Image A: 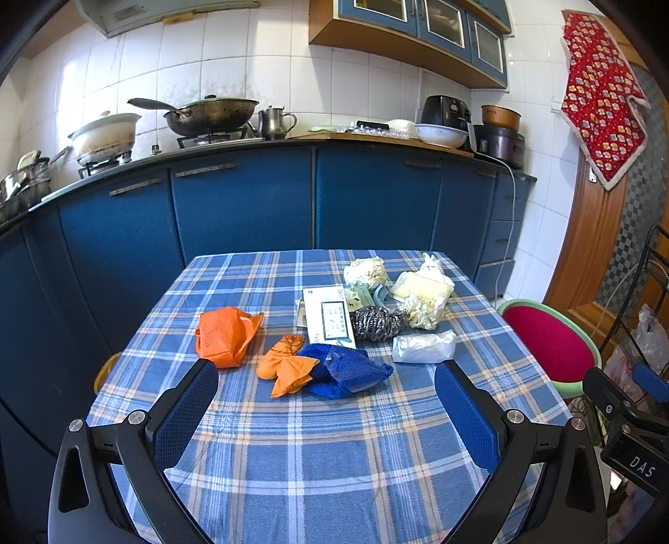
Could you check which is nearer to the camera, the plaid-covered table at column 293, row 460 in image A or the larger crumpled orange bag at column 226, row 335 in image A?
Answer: plaid-covered table
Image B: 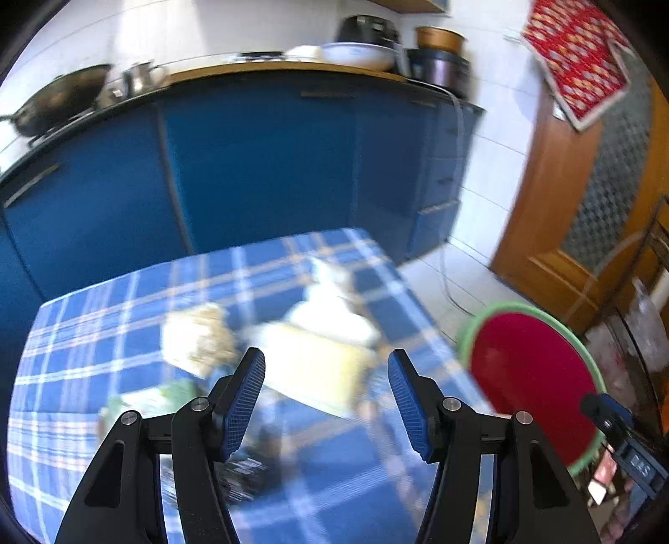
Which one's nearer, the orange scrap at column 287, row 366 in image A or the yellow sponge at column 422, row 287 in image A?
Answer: orange scrap
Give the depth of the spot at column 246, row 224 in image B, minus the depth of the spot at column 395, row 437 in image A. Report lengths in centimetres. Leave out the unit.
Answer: 36.4
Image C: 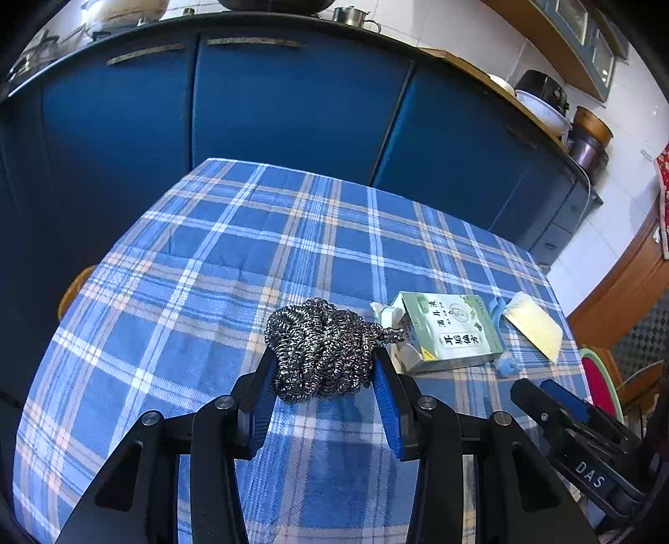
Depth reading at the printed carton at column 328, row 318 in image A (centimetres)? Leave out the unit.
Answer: 29.3
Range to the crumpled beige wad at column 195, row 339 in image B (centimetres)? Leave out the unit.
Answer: 16.0
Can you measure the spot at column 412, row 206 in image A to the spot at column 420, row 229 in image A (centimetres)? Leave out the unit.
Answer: 10.2
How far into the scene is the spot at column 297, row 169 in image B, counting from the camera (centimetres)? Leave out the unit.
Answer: 55.9
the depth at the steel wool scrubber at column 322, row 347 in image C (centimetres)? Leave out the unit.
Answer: 9.9
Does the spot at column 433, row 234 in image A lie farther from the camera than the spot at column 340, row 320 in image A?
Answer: yes
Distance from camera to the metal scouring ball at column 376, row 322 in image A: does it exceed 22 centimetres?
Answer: yes
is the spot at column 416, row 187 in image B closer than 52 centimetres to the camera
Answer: no
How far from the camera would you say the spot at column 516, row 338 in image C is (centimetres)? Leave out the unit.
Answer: 21.2
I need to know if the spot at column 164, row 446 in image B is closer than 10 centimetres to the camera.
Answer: yes
